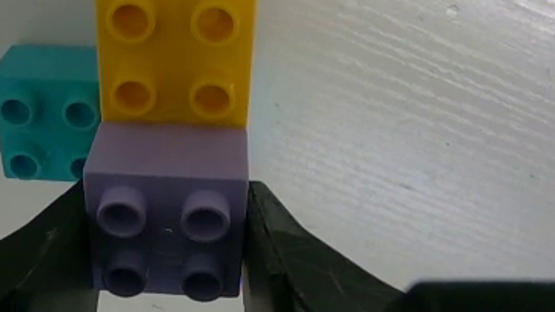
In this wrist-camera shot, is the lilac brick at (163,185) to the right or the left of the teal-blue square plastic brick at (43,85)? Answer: right
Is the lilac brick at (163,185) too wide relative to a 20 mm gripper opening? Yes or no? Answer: Yes
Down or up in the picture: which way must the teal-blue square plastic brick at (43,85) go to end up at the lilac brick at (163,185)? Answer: down
